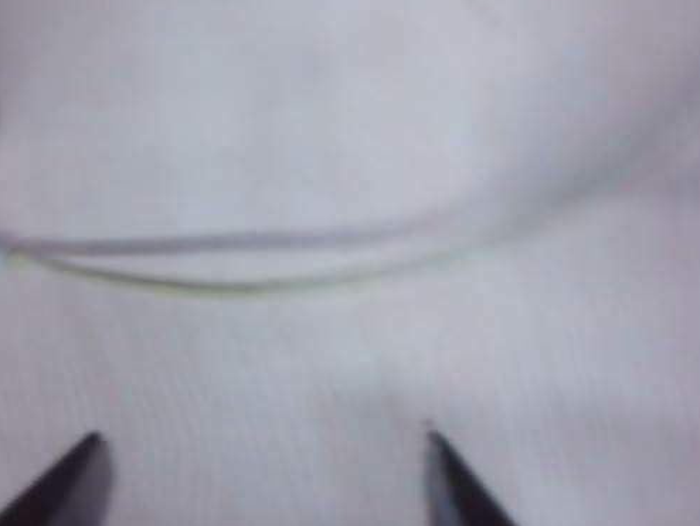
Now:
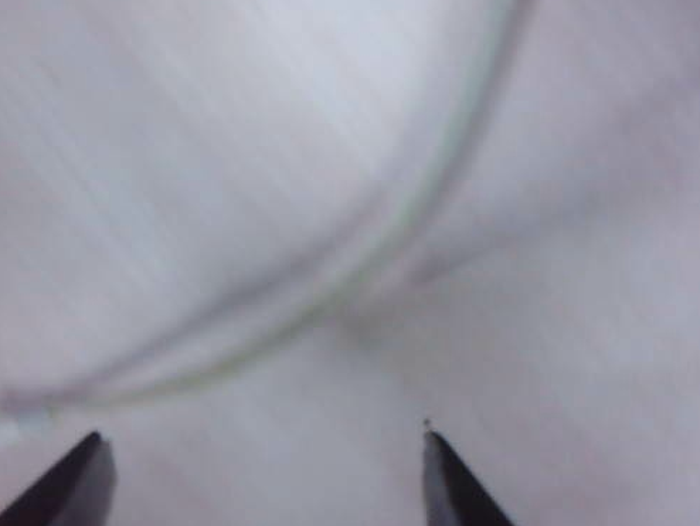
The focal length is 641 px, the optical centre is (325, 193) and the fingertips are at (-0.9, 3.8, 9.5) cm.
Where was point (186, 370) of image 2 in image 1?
[178, 277]
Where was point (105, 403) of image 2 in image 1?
[70, 271]
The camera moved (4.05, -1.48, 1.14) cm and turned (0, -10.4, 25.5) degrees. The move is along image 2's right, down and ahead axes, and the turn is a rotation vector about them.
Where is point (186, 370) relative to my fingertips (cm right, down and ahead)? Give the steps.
Match in image 1: (178, 277)
Lens distortion: small
Without the rotation = (178, 277) rotated by (0, 10.4, -25.5) degrees = (342, 304)
Shift in x = 342 - 186 = 156 px
Pixels from centre = 342 - 325 = 17 px
Depth = (focal length · move right - pixels from centre · move ahead) / shift = (641 · 4.05 - 17 · 1.14) / 156 = (2596.05 - 19.38) / 156 = 2576.67 / 156 = 16.5 cm
Right of the camera = (x - centre x) · depth / focal length = (186 - 325) · 16.5 / 641 = -3.6 cm
Down from the camera = (y - centre y) · depth / focal length = (370 - 193) · 16.5 / 641 = 4.6 cm
Offset = (right, down, depth) - fingertips = (-3.6, 4.6, 16.5) - (-0.9, 3.8, 9.5) = (-2.7, 0.8, 7.0) cm
Between the fingers? no
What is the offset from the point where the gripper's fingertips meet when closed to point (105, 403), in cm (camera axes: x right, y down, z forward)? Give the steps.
Match in image 1: (70, 271)
Lens distortion: small
Without the rotation = (70, 271) rotated by (0, 10.4, -25.5) degrees = (248, 340)
Shift in x = 248 - 105 = 143 px
Pixels from centre = 248 - 325 = -77 px
Depth = (focal length · move right - pixels from centre · move ahead) / shift = (641 · 4.05 - (-77) · 1.14) / 143 = (2596.05 - (-87.78)) / 143 = 2683.83 / 143 = 18.8 cm
Right of the camera = (x - centre x) · depth / focal length = (105 - 325) · 18.8 / 641 = -6.5 cm
Down from the camera = (y - centre y) · depth / focal length = (403 - 193) · 18.8 / 641 = 6.2 cm
Offset = (right, down, depth) - fingertips = (-6.5, 6.2, 18.8) - (-0.9, 3.8, 9.5) = (-5.6, 2.4, 9.3) cm
Between the fingers? no
